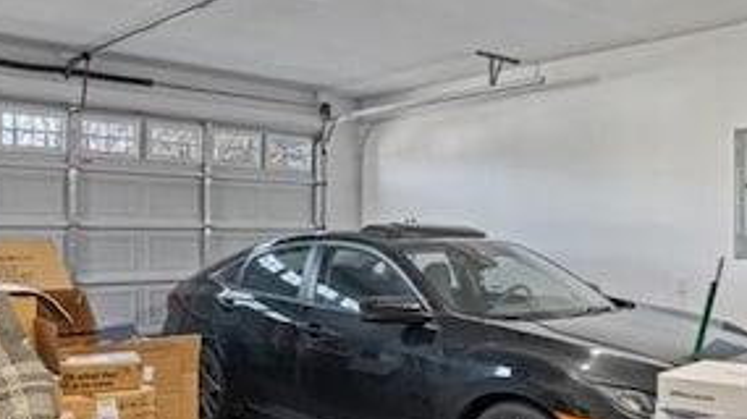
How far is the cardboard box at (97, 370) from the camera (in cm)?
284.2
